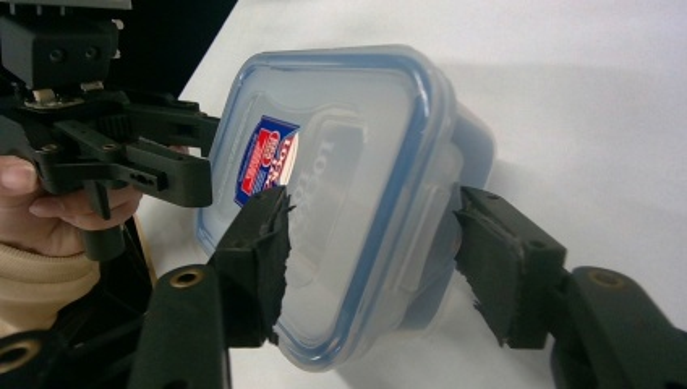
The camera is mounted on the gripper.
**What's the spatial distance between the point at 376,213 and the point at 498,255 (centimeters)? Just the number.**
3.3

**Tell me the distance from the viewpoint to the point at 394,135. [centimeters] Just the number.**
10.0

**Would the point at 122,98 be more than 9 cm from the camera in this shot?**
yes

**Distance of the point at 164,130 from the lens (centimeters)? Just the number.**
21.3

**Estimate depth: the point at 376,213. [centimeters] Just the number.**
9.6

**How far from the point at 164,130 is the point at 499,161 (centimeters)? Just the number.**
18.8

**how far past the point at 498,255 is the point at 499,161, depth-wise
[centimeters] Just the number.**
5.8

